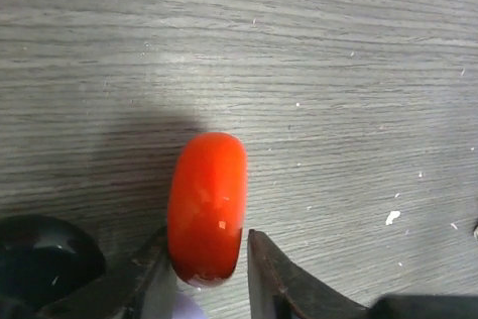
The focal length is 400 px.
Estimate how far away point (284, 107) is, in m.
0.157
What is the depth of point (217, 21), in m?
0.132
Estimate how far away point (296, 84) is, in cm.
15.5
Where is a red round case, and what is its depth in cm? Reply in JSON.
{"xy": [208, 194], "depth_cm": 10.9}
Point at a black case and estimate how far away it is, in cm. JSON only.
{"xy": [19, 259], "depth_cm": 10.8}
